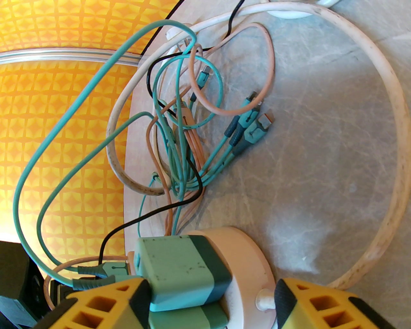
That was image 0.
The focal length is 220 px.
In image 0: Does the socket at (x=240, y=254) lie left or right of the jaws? right
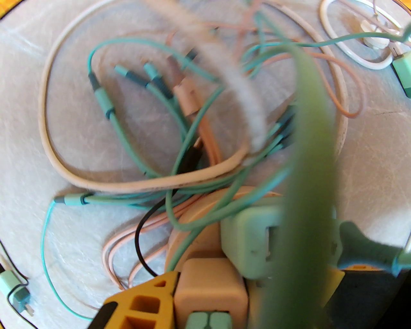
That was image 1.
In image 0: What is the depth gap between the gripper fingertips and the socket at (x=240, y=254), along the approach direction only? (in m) 0.027
